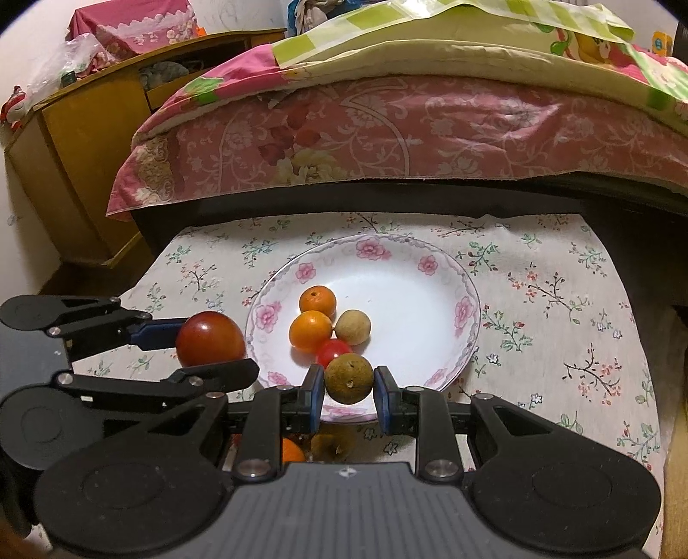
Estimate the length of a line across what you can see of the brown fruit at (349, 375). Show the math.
Actual size ≈ 2.3 cm
Endpoints: (349, 353), (349, 404)
Size in pixels = 404 − 353 = 51 px
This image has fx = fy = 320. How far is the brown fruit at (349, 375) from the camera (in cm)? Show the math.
Distance = focal length × actual size ÷ size in pixels = 320 × 2.3 ÷ 51 = 14.4 cm
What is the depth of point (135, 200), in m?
0.41
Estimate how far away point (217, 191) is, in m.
0.40
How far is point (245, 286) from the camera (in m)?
0.33
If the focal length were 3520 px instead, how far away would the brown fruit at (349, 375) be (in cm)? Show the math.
Distance = focal length × actual size ÷ size in pixels = 3520 × 2.3 ÷ 51 = 158.7 cm
